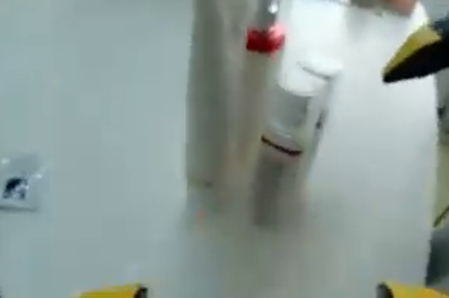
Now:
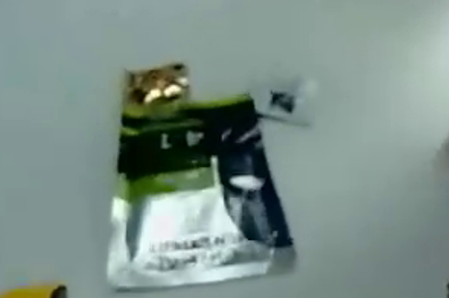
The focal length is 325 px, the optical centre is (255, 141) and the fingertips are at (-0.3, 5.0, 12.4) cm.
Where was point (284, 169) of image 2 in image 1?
[10, 260]
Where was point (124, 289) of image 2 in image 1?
out of view
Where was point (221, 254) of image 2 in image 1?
out of view
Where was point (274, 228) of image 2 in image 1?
out of view
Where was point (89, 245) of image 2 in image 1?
out of view
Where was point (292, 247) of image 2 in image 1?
out of view
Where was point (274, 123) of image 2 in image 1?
[6, 214]
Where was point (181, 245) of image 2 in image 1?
out of view
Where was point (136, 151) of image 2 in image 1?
out of view
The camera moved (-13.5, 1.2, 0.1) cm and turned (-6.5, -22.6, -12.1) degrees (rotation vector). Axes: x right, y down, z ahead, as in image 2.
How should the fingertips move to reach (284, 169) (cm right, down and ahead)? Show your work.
Match in image 1: (10, 260)
Lens distortion: too large to triangulate
Depth by eye ≈ 24.2 cm
Right of the camera = (x - centre x) × depth / focal length = (284 - 255) × 24.2 / 325 = 2.2 cm
Down from the camera = (y - centre y) × depth / focal length = (169 - 141) × 24.2 / 325 = 2.1 cm
Offset = (right, down, depth) - fingertips = (2.2, 2.1, 24.2) - (-0.3, 5.0, 12.4) = (2.5, -2.9, 11.8) cm
Between the fingers? no
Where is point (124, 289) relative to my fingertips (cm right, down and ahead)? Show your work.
Match in image 1: out of view, so can't triangulate
Depth by eye ≈ 17.4 cm
Right of the camera ≈ -8.2 cm
Down from the camera ≈ 9.2 cm
Offset = (right, down, depth) - fingertips = (-8.2, 9.2, 17.4) - (-0.3, 5.0, 12.4) = (-7.9, 4.2, 5.0) cm
Between the fingers? no
